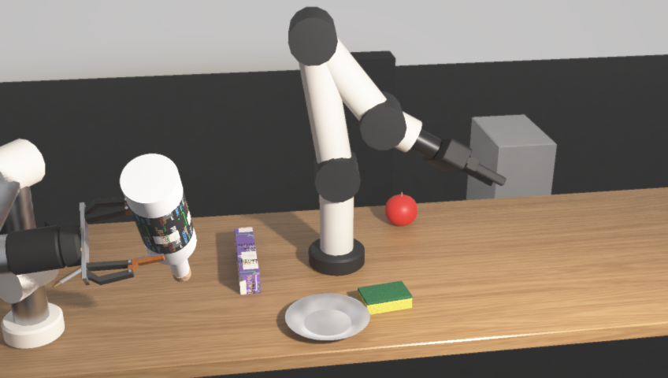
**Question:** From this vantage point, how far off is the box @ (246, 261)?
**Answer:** 1.57 m

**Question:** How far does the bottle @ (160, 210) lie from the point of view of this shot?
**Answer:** 1.07 m

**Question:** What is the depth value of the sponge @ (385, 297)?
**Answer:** 1.47 m

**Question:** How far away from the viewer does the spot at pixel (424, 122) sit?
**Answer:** 5.08 m

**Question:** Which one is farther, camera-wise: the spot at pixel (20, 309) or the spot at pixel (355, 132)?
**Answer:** the spot at pixel (355, 132)

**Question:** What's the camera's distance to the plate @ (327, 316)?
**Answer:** 1.46 m

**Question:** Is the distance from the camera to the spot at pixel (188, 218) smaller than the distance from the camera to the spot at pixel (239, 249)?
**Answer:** yes

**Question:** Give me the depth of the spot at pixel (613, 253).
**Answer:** 1.68 m

